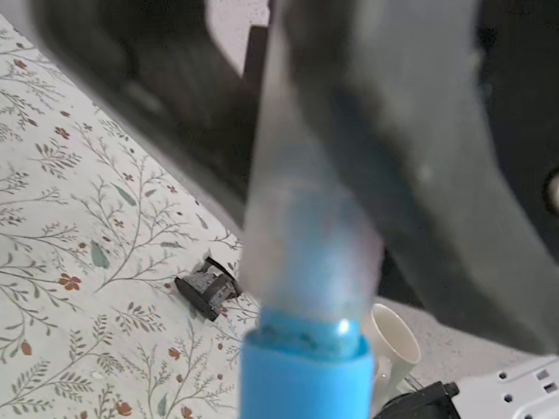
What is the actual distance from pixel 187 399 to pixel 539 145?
15.28 inches

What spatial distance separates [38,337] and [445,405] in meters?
0.308

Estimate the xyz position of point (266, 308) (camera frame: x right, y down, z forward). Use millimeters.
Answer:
(-2, 12, 61)

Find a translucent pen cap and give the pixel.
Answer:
(310,244)

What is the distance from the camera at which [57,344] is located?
1.215 feet

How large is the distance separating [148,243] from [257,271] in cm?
49.2

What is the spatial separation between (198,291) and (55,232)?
13.8 centimetres

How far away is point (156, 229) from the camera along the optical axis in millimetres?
557

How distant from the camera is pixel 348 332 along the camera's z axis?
0.198 feet

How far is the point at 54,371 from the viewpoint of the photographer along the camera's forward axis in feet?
1.156

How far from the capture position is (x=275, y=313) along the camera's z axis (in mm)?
61

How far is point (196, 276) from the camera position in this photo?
52.1 cm

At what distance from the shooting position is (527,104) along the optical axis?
3.09 inches

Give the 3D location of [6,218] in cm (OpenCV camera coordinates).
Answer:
(-22.8, 1.0, 42.9)

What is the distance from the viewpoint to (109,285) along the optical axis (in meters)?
0.449
